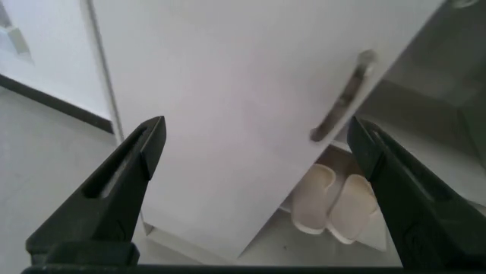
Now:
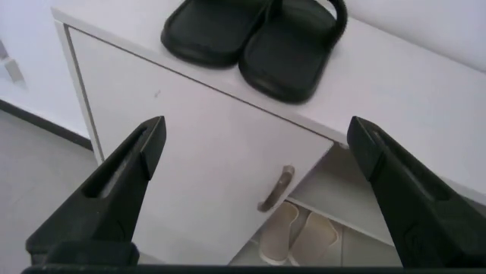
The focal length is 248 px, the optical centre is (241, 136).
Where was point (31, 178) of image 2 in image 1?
[43, 163]
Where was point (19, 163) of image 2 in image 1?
[30, 149]
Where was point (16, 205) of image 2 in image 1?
[29, 190]
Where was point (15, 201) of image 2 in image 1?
[28, 186]
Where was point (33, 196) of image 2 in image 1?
[45, 181]
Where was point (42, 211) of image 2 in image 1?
[55, 195]
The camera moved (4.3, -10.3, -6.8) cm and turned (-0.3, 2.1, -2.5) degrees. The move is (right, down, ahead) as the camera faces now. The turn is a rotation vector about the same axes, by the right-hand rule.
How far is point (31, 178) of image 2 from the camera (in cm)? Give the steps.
In image 1: (43, 163)
Lens distortion: small
Without the rotation = (43, 163) rotated by (0.3, -2.1, 2.5) degrees = (27, 153)
Shift in y = 153 - 178 = -25 px
Pixels from centre = 153 - 136 = 17 px
Depth = (focal length * move down - pixels from centre * move ahead) / shift = (248 * (-10.3) - 17 * (-6.8)) / (-25) = (-2554.4 - (-115.6)) / (-25) = -2438.8 / (-25) = 97.6 cm
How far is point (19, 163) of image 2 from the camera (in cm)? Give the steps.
In image 1: (30, 149)
Lens distortion: small
Without the rotation = (30, 149) rotated by (0.3, -2.1, 2.5) degrees = (14, 138)
Shift in y = 138 - 163 = -25 px
Pixels from centre = 138 - 136 = 2 px
Depth = (focal length * move down - pixels from centre * move ahead) / shift = (248 * (-10.3) - 2 * (-6.8)) / (-25) = (-2554.4 - (-13.6)) / (-25) = -2540.8 / (-25) = 101.6 cm
